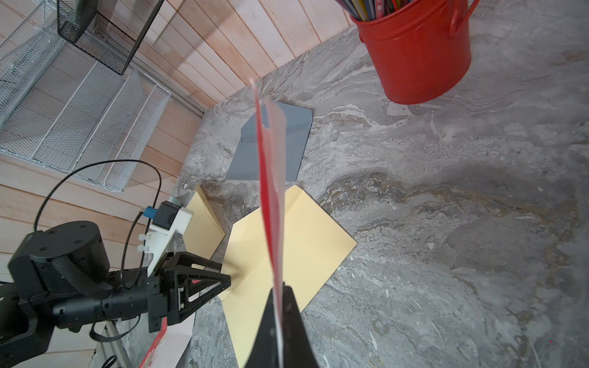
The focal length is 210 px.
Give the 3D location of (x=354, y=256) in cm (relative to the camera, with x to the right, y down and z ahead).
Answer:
(8.3, 8.1, 23.9)

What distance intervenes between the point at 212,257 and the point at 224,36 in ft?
1.683

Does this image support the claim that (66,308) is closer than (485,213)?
No

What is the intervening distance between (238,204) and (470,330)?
14.48 inches

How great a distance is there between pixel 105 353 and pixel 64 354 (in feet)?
0.428

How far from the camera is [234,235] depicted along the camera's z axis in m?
0.394

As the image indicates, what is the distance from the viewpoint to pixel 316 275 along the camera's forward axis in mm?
259

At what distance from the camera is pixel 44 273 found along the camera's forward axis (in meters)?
0.211

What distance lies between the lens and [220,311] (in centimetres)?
34.1

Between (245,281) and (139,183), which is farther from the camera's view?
(139,183)

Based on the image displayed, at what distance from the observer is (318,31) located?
18.03 inches

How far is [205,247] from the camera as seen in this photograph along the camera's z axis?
444mm

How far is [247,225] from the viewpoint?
38.2 cm

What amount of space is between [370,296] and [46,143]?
0.775m

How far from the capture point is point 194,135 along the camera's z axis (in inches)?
32.30

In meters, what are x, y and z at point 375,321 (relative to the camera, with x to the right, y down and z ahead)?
(0.091, 0.128, 0.202)

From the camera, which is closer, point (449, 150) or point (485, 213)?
point (485, 213)
